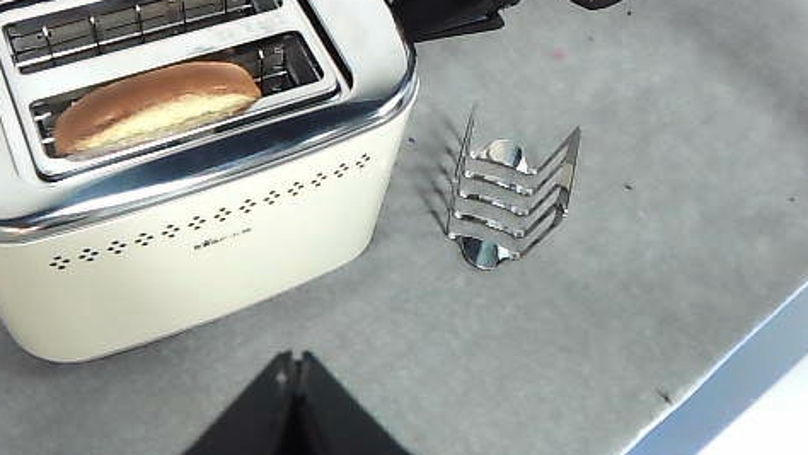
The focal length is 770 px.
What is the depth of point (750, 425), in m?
0.500
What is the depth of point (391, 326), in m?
0.511
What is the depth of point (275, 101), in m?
0.368
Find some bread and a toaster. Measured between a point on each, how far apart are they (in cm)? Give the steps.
Bread: pixel (166, 101), depth ≈ 35.0 cm
Toaster: pixel (104, 253), depth ≈ 36.6 cm
Gap across the image ≈ 7.6 cm
Depth gap = 36.6 - 35.0 = 1.6 cm
Straight-line distance = √(gap across the image² + depth gap²) = √(7.6² + 1.6²) = 7.8 cm
